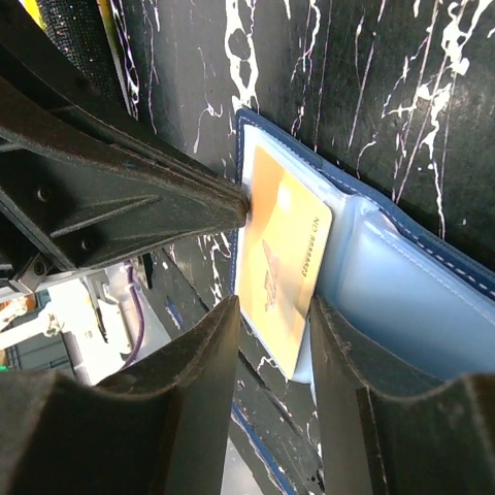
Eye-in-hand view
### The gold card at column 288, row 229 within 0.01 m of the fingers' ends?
No

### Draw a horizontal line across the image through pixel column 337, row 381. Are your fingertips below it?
No

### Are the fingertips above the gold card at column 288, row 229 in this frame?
No

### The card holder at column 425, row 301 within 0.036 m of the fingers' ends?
No

